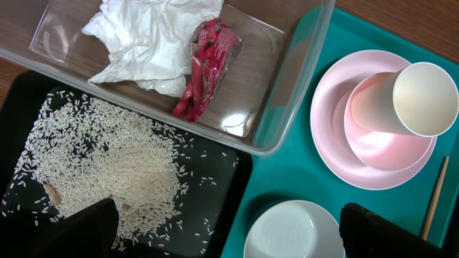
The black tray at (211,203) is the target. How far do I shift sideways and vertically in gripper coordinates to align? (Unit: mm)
Left: 24 mm, then down: 145 mm
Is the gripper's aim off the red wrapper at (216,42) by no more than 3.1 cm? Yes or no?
No
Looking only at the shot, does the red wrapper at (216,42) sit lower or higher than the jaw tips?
Higher
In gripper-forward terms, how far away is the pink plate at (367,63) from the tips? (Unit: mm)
261 mm
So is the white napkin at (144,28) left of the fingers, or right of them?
Left
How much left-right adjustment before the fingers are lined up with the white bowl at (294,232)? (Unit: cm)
Right: 8.6 cm
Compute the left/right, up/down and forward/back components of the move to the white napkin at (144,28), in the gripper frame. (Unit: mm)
Left: 96 mm, then up: 60 mm, then forward: 213 mm
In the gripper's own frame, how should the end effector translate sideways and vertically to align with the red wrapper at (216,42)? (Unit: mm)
Left: 15 mm, then up: 45 mm
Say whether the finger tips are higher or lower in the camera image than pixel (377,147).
Lower
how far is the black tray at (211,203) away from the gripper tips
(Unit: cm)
21.5 cm
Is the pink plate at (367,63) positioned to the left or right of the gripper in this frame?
Right
